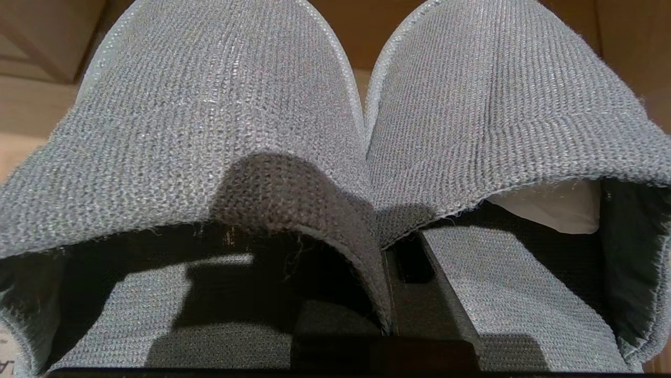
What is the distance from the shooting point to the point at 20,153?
648mm

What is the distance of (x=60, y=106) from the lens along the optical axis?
2.208ft

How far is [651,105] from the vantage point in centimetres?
67.9
